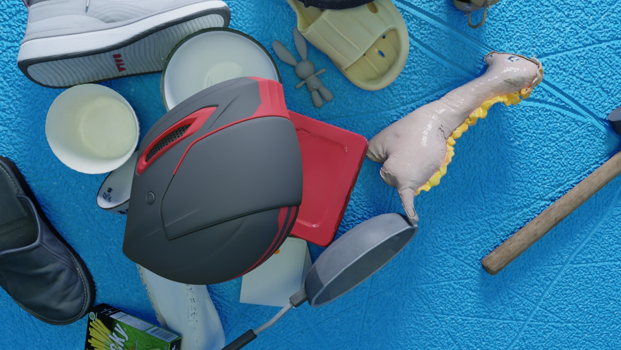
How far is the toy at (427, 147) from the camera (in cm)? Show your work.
Endpoints: (537, 59), (404, 211)
True span ≈ 27.4 cm
Span in the image = sqrt((537 - 404)^2 + (211 - 59)^2) = 202 px
Focal length ≈ 450 px
Depth = focal length * true span / span in the image = 450 * 27.4 / 202 = 61.0 cm
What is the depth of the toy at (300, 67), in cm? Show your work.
Endpoints: (277, 40), (321, 106)
True span ≈ 11.1 cm
Span in the image = sqrt((321 - 277)^2 + (106 - 40)^2) = 79 px
Depth = focal length * true span / span in the image = 450 * 11.1 / 79 = 63.2 cm
